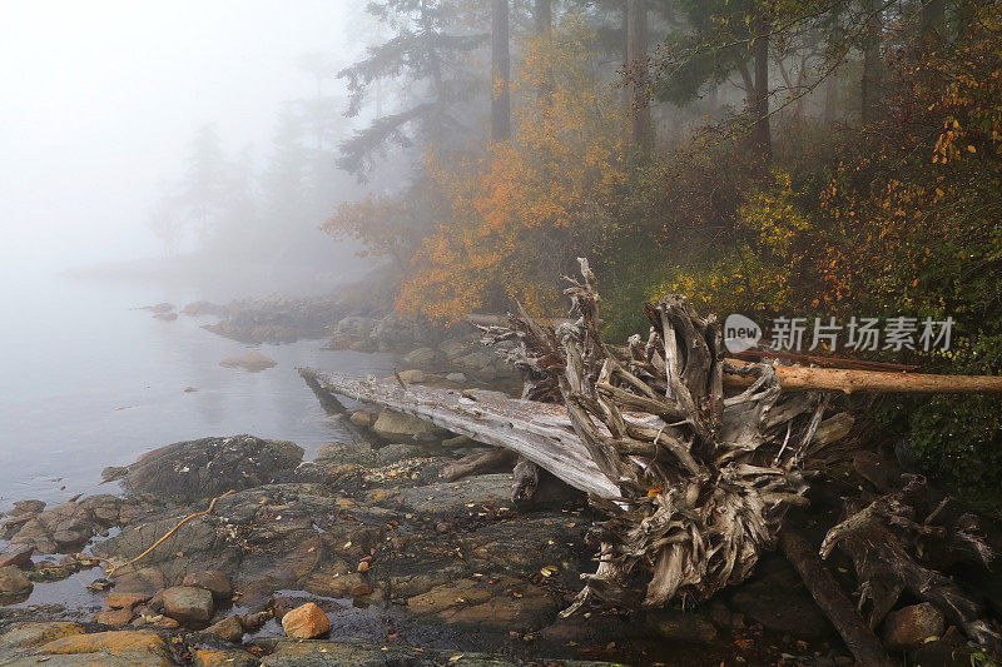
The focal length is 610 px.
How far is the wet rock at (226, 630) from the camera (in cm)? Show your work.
Edges: (203, 631), (244, 631)
Real span ≈ 42.5 cm
Apparent span = 244 - 203 = 41 px
Depth = focal length * real span / apparent span = 610 * 42.5 / 41 = 632.3 cm
